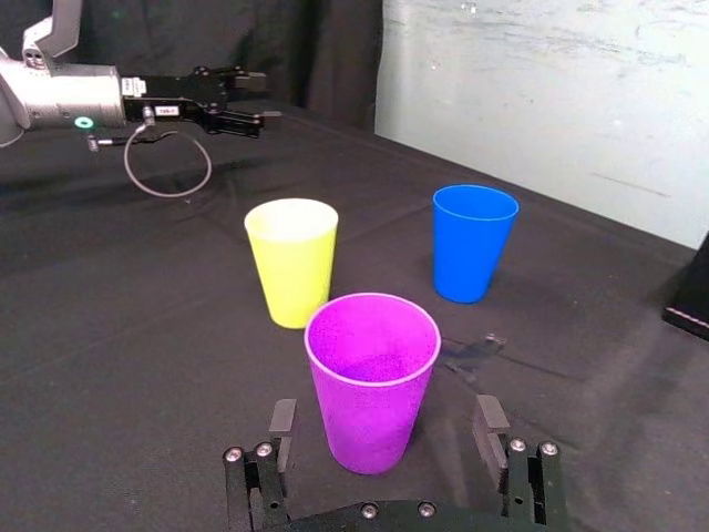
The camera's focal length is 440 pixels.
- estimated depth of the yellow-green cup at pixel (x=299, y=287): 30.0 cm
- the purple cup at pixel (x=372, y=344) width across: 5.3 cm
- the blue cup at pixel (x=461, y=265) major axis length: 9.5 cm
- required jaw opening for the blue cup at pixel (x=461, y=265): 5.3 cm
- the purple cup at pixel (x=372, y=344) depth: 24.5 cm
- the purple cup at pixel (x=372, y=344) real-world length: 9.0 cm
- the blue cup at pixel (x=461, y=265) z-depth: 33.4 cm
